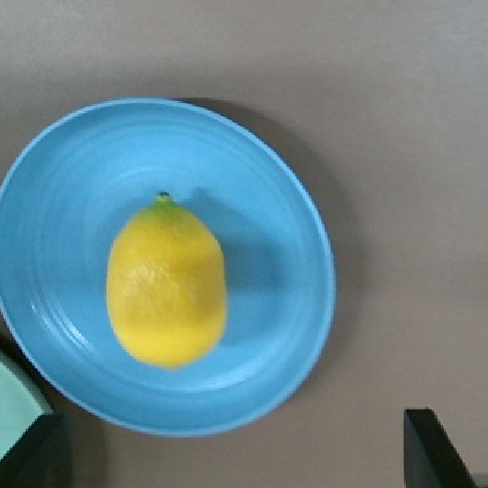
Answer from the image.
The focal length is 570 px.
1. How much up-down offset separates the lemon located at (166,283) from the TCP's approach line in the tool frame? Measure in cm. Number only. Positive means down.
-1.3
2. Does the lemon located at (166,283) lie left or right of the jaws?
left
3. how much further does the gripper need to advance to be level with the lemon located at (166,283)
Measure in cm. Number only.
11.1
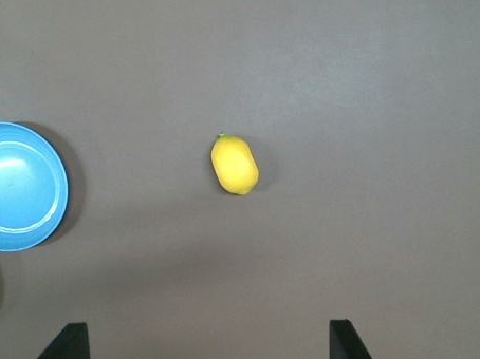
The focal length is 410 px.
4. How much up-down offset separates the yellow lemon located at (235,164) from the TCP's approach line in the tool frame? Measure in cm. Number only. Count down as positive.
-3.2
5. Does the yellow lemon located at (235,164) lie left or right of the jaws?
right
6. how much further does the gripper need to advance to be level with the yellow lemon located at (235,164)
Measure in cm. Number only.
40.3
